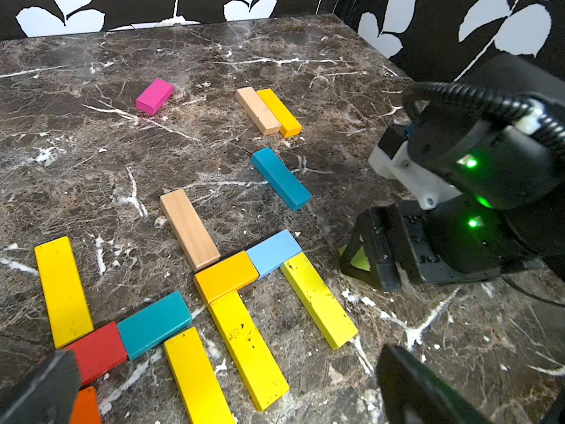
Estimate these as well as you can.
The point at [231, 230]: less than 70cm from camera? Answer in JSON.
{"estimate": true}

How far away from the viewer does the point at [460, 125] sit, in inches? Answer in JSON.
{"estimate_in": 7.1}

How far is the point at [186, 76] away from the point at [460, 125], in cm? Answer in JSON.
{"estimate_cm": 42.1}

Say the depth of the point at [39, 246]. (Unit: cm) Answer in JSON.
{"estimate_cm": 25.5}

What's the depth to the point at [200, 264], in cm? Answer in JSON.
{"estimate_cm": 30.7}

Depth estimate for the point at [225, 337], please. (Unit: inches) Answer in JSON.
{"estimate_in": 11.2}

